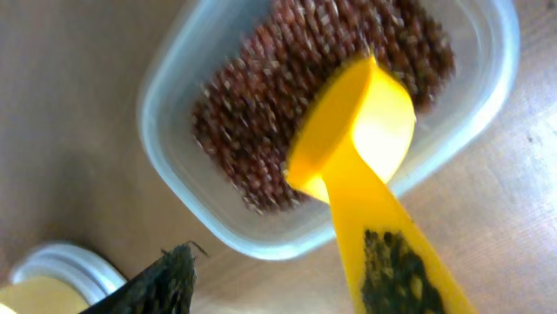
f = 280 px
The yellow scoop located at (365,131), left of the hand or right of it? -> Right, that's it.
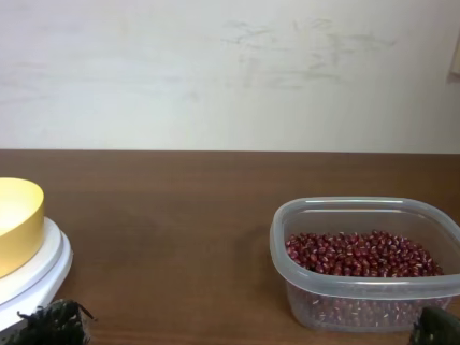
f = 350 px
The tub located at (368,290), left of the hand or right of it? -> Right, that's it.
